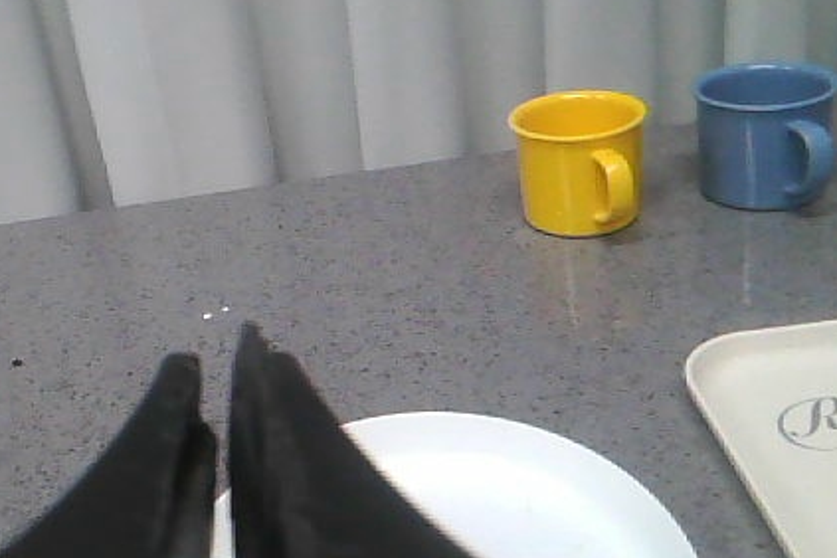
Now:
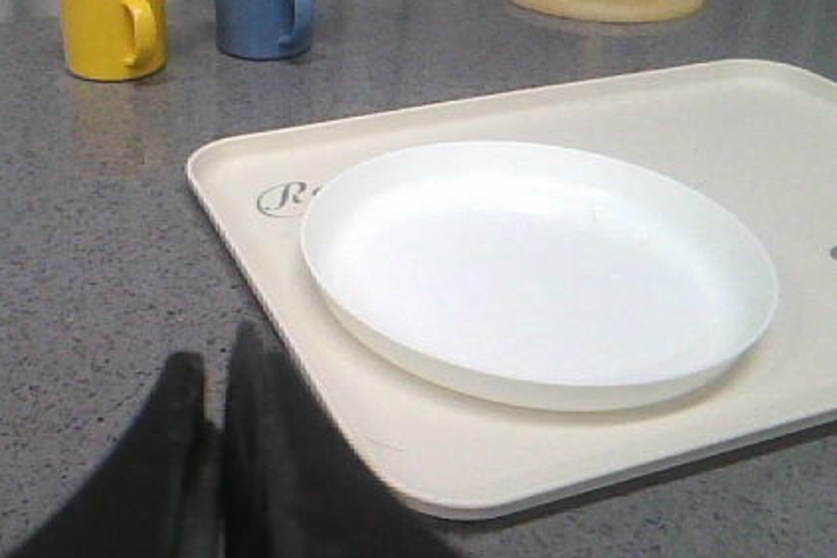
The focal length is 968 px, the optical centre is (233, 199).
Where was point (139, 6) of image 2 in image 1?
[613, 162]
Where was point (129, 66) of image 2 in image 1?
[599, 223]
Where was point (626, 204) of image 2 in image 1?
out of view
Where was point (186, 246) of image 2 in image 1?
[692, 477]
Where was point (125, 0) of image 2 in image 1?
[597, 156]
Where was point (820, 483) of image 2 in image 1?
out of view
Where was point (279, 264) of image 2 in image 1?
[820, 520]
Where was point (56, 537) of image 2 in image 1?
on the gripper
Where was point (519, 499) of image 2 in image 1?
out of view
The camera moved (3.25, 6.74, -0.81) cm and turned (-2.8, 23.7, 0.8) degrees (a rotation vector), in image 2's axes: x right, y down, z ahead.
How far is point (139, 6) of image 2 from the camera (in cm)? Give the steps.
Same point in image 1: (613, 162)
Lens distortion: small
With the camera's turn undone = (613, 162) rotated by (2.8, -23.7, -0.8) degrees = (194, 116)
Parallax in y = 116 − 6 = 110 px
Pixels from centre = 116 − 199 = -83 px
Depth = (focal length × move down − pixels from centre × move ahead) ÷ parallax = (968 × 6.74 − (-83) × (-0.81)) ÷ 110 = (6524.32 − 67.23) ÷ 110 = 6457.09 ÷ 110 = 58.7 cm
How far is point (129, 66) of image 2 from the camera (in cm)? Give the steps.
Same point in image 1: (599, 223)
Lens distortion: small
With the camera's turn undone = (599, 223) rotated by (2.8, -23.7, -0.8) degrees = (182, 173)
Parallax in y = 173 − 66 = 107 px
Pixels from centre = 173 − 199 = -26 px
Depth = (focal length × move down − pixels from centre × move ahead) ÷ parallax = (968 × 6.74 − (-26) × (-0.81)) ÷ 107 = (6524.32 − 21.06) ÷ 107 = 6503.26 ÷ 107 = 60.8 cm
